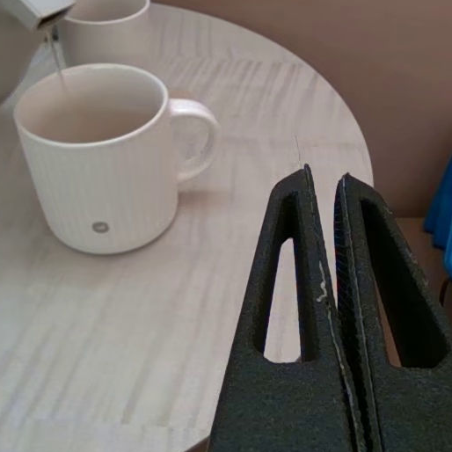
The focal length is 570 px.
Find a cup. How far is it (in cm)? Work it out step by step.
Location: (94, 114)
Edge pixels: (32, 180), (217, 122)
Apparent size = sqrt((217 - 32)^2 + (180 - 122)^2) = 194 px
Physical size: about 12.3 cm
Depth = focal length * physical size / apparent size = 570 * 12.3 / 194 = 36.1 cm
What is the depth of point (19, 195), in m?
0.430
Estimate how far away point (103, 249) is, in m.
0.376
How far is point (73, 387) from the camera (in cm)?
31.3
